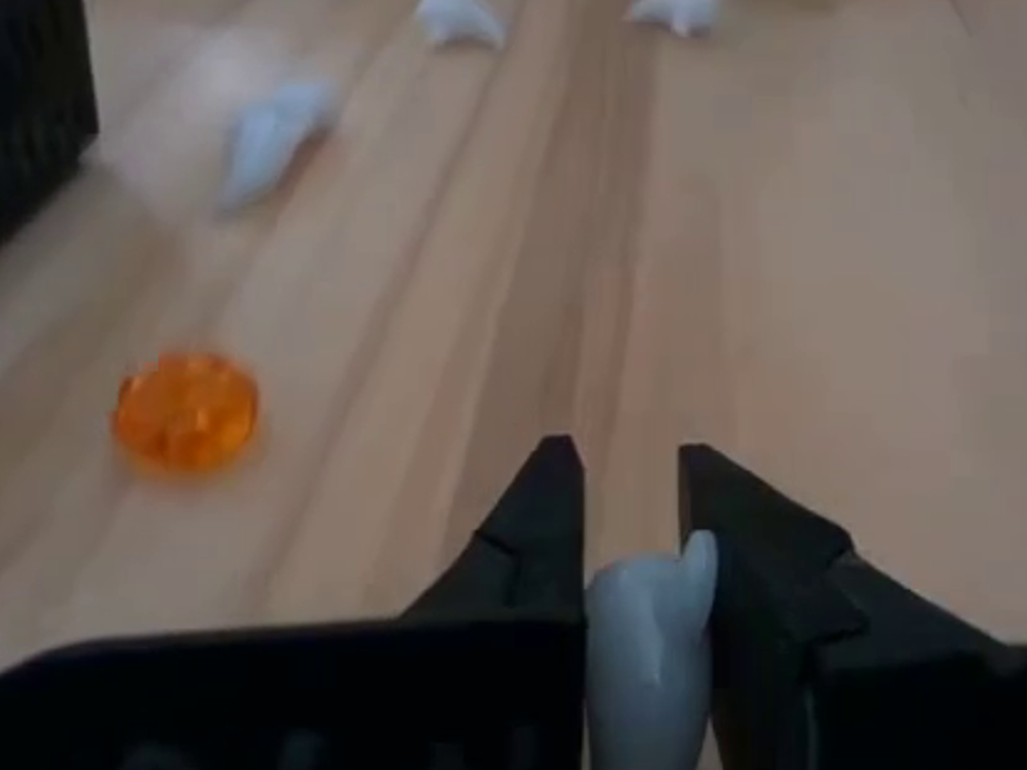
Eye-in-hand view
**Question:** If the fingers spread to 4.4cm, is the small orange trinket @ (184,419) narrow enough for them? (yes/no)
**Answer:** Yes.

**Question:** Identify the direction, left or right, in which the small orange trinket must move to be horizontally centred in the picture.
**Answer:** Right.

